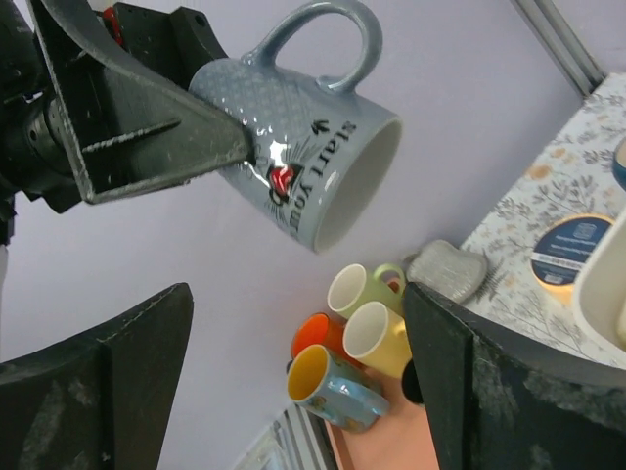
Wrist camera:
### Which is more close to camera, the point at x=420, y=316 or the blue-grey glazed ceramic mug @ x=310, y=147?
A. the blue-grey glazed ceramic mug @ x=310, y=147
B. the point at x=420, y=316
B.

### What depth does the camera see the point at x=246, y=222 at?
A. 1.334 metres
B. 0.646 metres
B.

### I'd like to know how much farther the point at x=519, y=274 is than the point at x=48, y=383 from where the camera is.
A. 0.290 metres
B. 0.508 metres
B.

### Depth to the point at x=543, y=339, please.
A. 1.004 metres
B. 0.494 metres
B.

